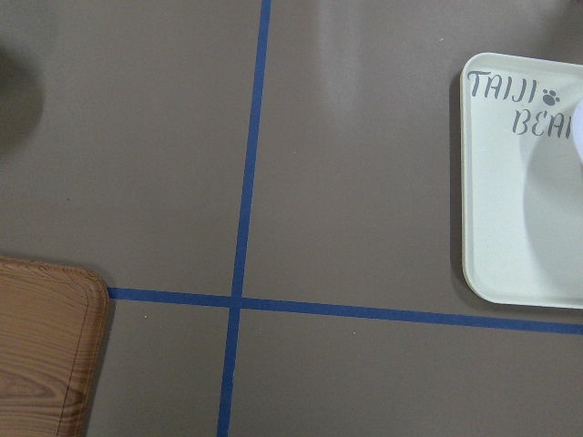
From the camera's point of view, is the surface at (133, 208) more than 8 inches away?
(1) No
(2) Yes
(2)
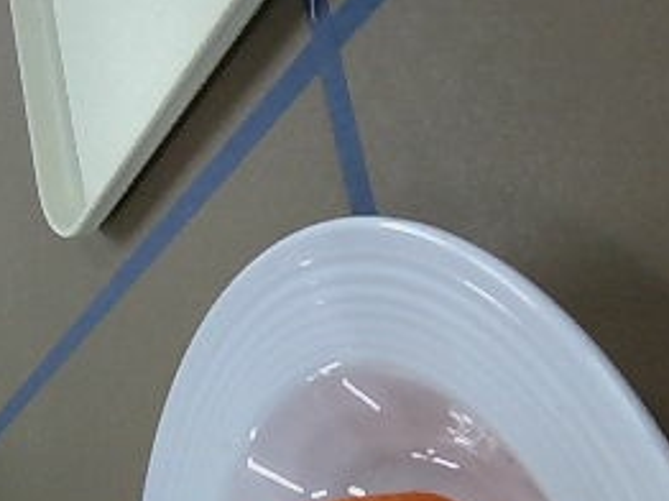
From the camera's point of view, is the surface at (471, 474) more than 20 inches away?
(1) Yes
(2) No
(2)
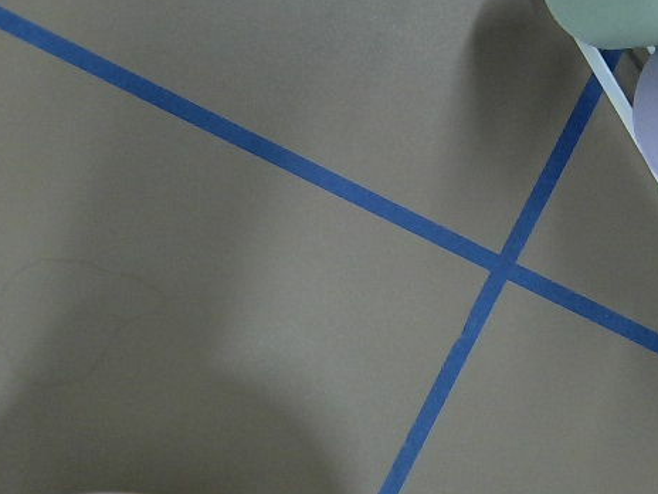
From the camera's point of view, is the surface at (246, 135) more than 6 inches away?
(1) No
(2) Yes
(2)
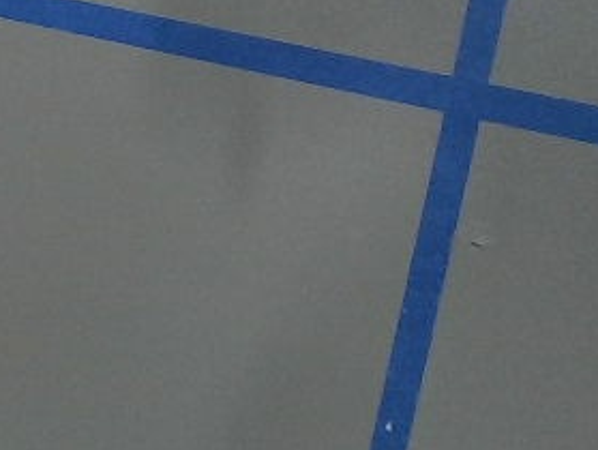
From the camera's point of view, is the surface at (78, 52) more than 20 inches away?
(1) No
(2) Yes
(1)
